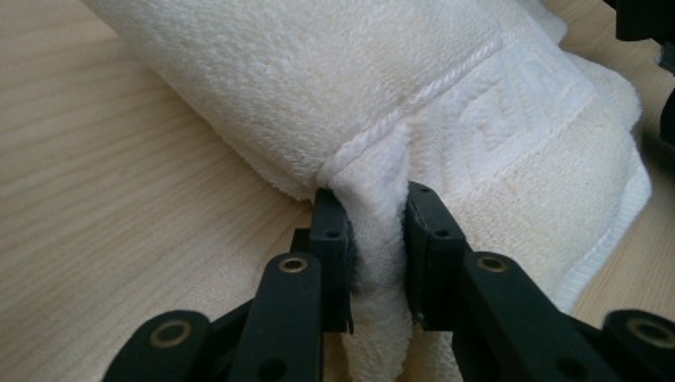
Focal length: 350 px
(1) What distance separates the towel at pixel (446, 120) from the camera? I need it in inches. Reply in plain English.
Solution: Somewhere near 4.0 in.
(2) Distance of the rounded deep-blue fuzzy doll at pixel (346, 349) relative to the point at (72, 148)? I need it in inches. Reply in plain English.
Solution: I can't tell, because I don't see any rounded deep-blue fuzzy doll.
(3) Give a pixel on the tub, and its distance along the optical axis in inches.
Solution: I don't see any tub in this image.
(4) At what distance from the camera does the point at (285, 59) appear? I need it in inches. Reply in plain English.
Solution: Roughly 3.3 in from the viewpoint.
(5) Please compute the straight-line distance between the point at (276, 64) and the point at (405, 298). I need it in inches. Reply in plain English.
Solution: It's about 2.6 in.
